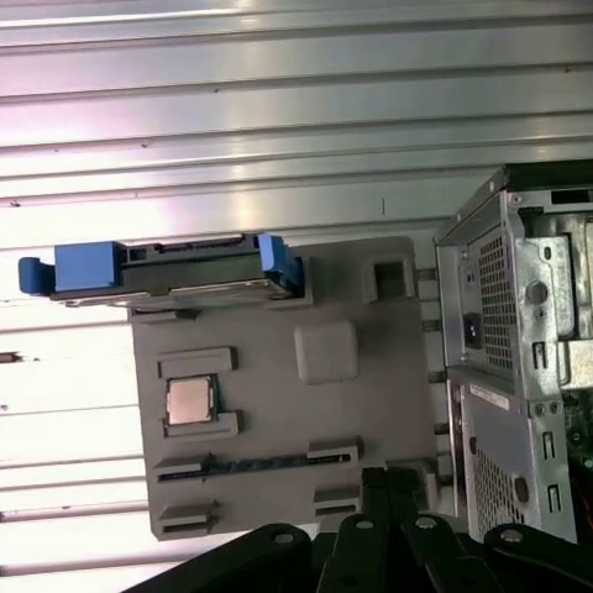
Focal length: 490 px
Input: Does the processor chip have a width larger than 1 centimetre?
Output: Yes.
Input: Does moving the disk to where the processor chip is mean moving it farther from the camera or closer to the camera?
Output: Farther.
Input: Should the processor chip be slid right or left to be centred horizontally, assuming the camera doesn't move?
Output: Right.
